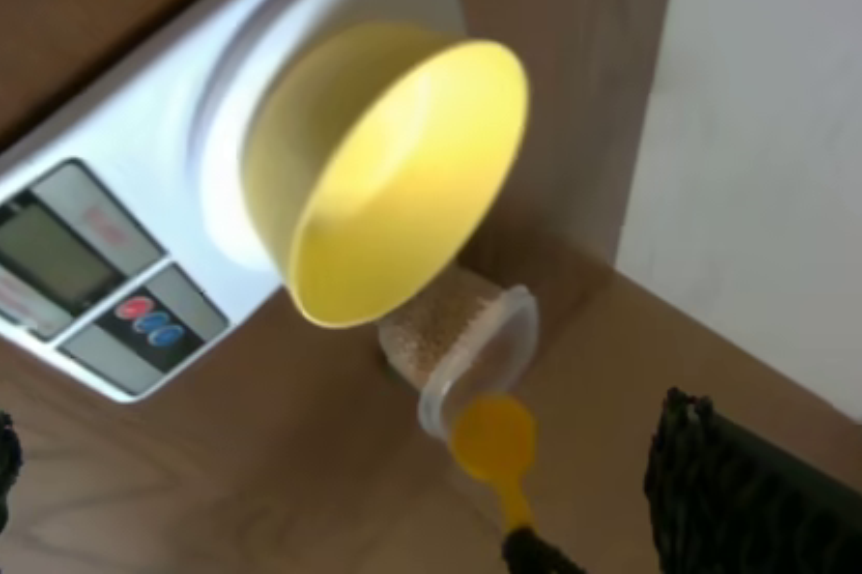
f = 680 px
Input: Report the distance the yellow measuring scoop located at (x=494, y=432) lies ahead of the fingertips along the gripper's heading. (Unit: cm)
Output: 30.5 centimetres
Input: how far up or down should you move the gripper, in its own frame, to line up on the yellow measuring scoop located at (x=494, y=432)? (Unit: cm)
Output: 30.3 centimetres down
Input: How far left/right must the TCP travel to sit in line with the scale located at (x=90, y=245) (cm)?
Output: 8.7 centimetres left
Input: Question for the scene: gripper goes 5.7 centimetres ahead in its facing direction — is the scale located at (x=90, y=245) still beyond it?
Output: Yes
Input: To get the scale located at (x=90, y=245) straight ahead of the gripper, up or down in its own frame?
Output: Down
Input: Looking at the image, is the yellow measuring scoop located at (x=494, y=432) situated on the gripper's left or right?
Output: Right
